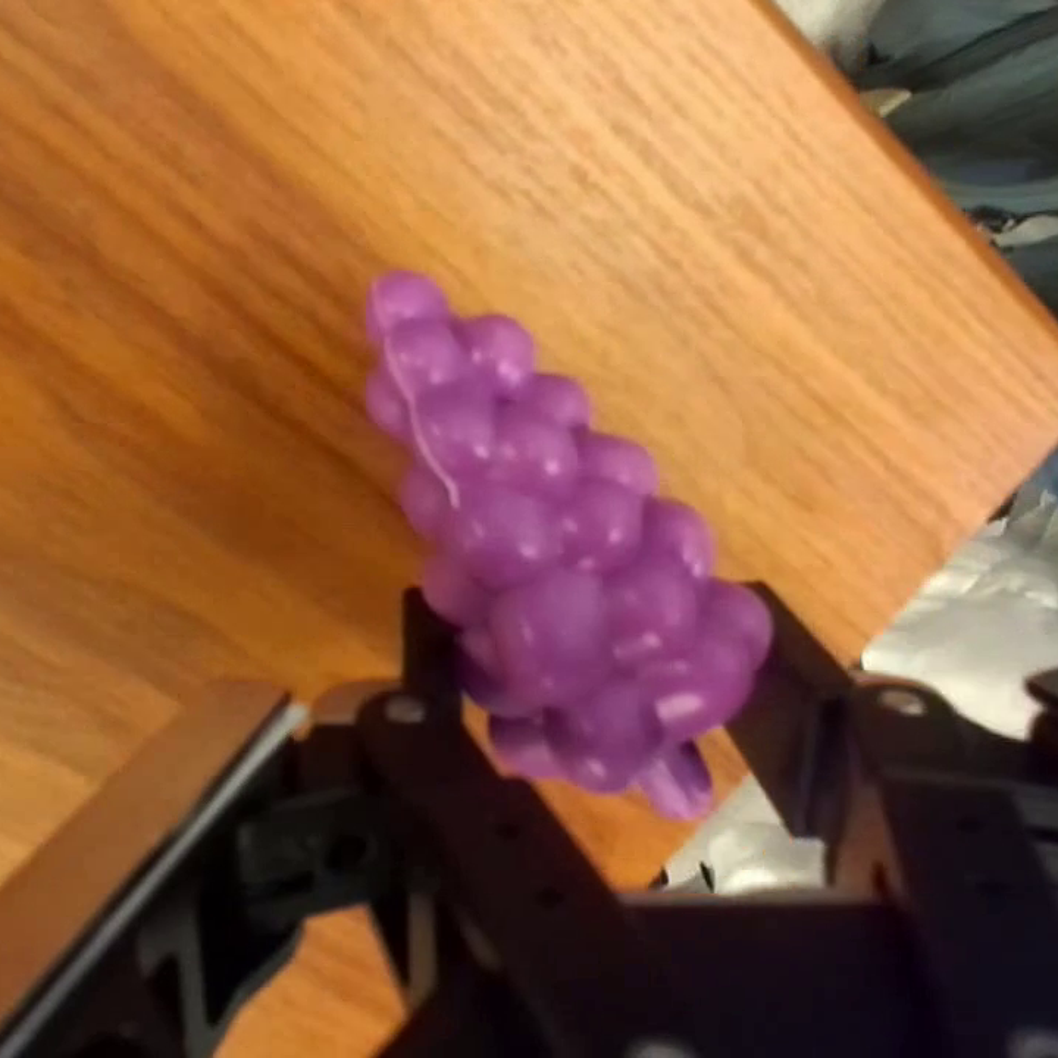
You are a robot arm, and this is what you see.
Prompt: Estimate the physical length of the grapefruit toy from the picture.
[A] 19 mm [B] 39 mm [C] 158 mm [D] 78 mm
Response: [D]

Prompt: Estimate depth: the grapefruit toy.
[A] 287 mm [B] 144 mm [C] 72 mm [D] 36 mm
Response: [B]

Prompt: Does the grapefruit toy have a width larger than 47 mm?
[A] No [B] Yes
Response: [A]

